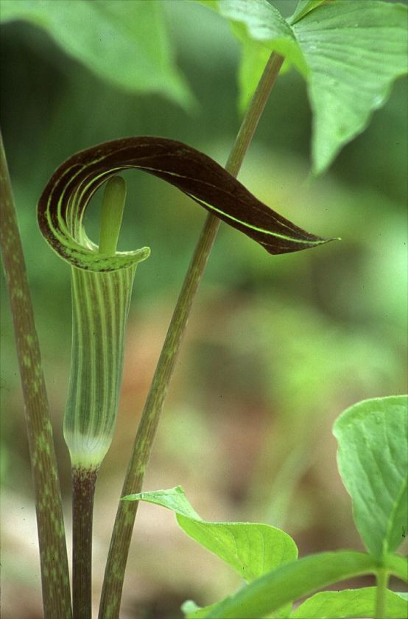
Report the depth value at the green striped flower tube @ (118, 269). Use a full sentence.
Relative to the camera, the green striped flower tube @ (118, 269) sits at a depth of 0.34 metres.
